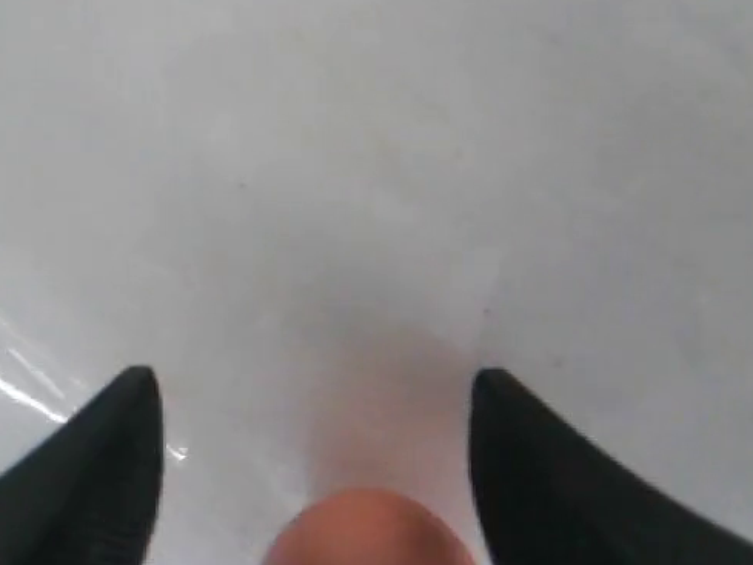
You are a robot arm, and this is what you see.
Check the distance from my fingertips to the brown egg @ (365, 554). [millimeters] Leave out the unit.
21
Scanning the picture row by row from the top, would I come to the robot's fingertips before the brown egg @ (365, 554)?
yes
